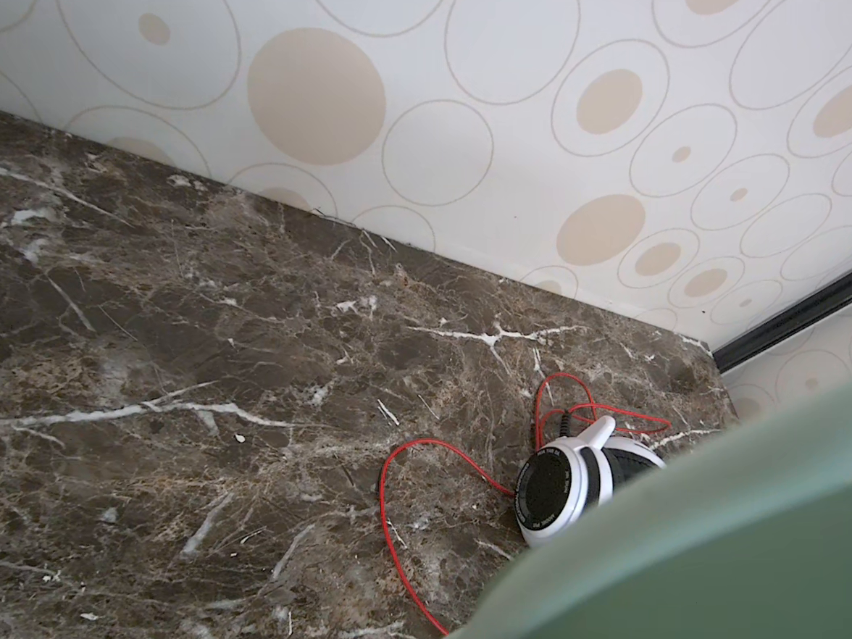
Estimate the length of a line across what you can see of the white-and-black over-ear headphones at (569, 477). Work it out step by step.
True size: about 12.1 cm
Edge pixels: (515, 512), (630, 439)
Apparent size = sqrt((630 - 515)^2 + (512 - 439)^2) = 136 px
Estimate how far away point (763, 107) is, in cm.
46.2
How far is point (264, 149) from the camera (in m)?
0.410
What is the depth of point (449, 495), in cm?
41.1
